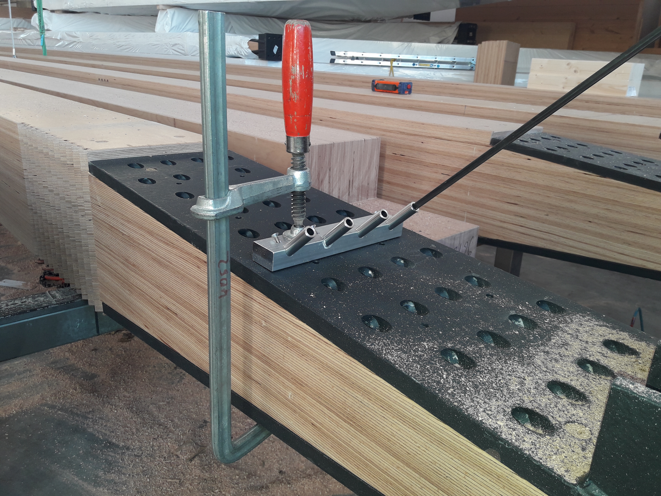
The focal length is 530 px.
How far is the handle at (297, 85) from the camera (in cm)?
57.3
